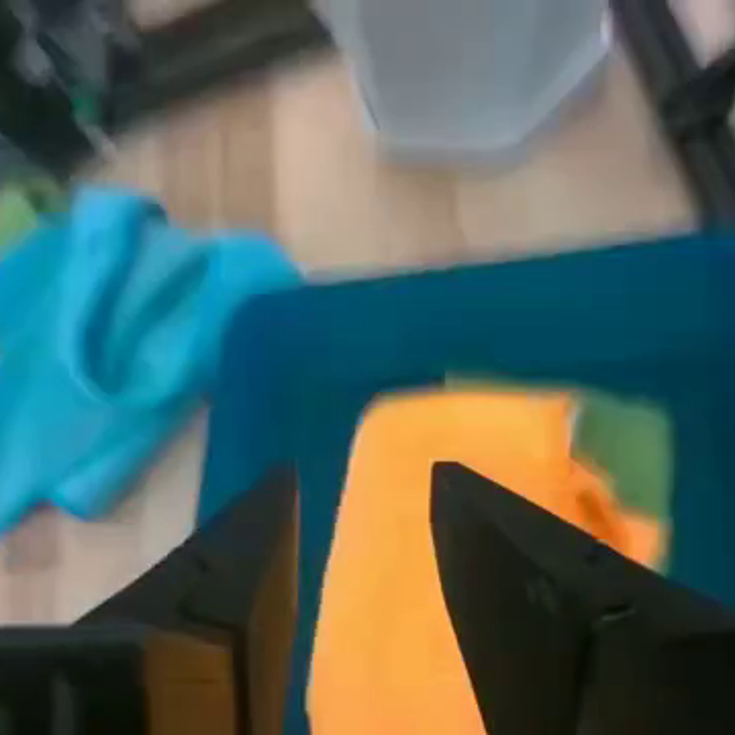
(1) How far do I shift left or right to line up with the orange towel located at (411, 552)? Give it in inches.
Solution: Right by 1.0 in.
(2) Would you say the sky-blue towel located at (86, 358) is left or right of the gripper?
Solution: Left.
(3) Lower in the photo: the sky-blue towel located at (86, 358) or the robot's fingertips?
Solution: The robot's fingertips.
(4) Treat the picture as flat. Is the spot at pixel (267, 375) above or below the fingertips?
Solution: Above.
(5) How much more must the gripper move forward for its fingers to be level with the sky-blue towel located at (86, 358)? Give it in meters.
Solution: ~0.209 m.
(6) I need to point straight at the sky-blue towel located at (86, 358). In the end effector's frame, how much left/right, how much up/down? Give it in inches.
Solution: Left by 4.6 in and down by 2.1 in.
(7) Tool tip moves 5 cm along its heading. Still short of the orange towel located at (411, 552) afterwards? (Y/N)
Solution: Y.
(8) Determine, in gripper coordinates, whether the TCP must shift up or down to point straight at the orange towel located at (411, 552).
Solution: Down.
